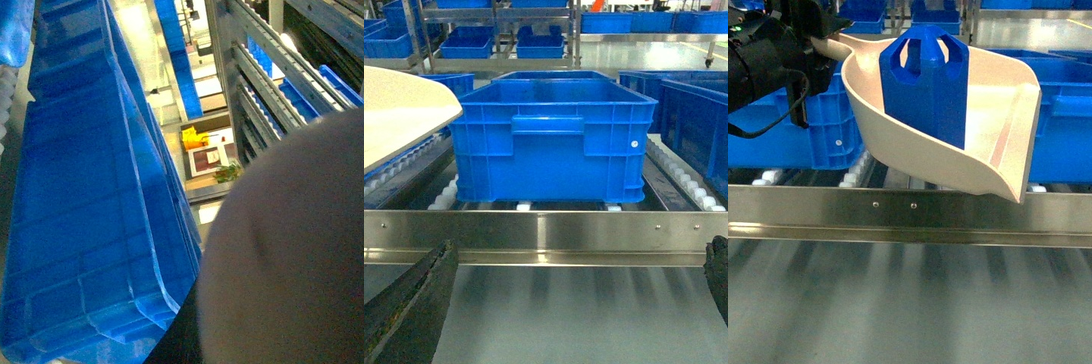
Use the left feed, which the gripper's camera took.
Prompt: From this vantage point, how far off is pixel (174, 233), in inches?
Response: 28.7 in.

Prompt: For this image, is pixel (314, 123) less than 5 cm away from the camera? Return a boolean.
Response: False

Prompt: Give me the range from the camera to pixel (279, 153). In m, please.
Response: 0.082 m.

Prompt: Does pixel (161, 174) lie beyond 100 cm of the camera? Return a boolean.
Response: False

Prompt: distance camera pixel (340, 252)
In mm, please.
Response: 60 mm.

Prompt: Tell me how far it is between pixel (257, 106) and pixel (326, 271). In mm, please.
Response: 995 mm.

